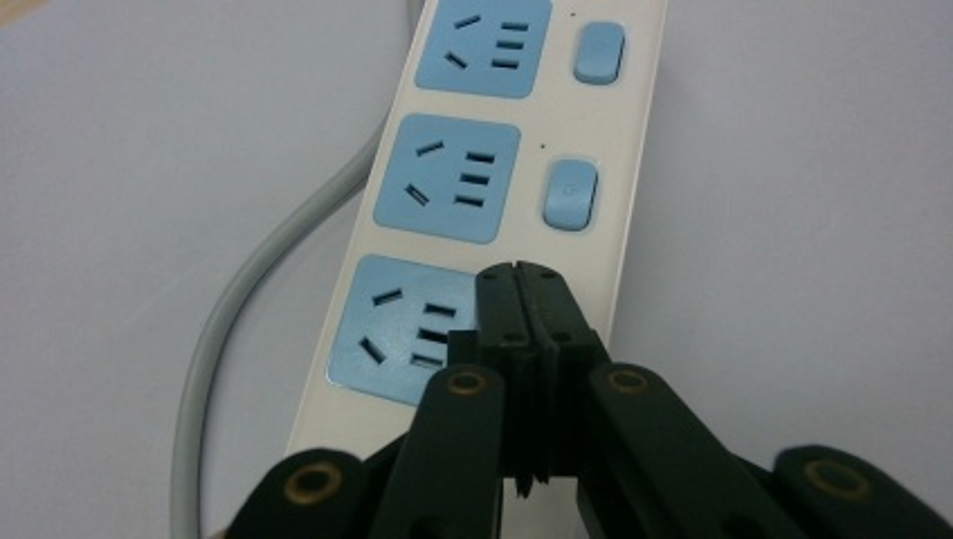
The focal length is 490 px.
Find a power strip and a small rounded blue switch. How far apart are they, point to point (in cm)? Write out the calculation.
Power strip: pixel (502, 185), depth ~ 12.6 cm
Small rounded blue switch: pixel (569, 192), depth ~ 12.1 cm
Gap across the image ~ 1.7 cm
Depth gap = 12.6 - 12.1 = 0.5 cm
Straight-line distance = sqrt(gap across the image**2 + depth gap**2) = sqrt(1.7**2 + 0.5**2) = 1.8 cm
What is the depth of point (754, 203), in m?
0.14
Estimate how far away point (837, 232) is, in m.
0.14
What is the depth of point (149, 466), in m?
0.15
